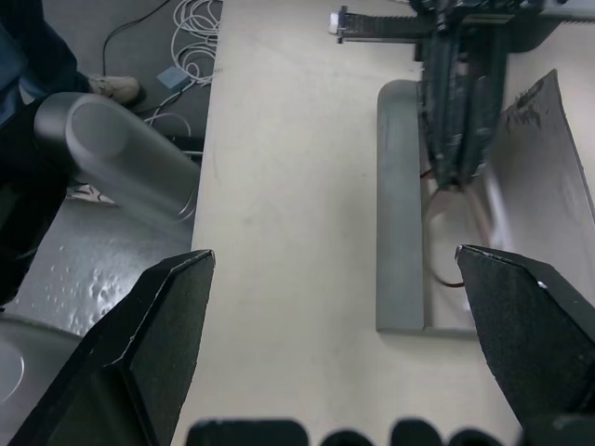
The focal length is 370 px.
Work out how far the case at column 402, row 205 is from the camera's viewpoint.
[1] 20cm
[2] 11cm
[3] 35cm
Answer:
1
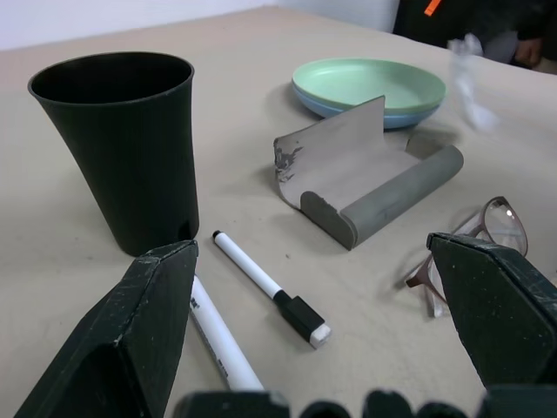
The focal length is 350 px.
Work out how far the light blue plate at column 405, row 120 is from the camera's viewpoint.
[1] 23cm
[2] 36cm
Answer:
2
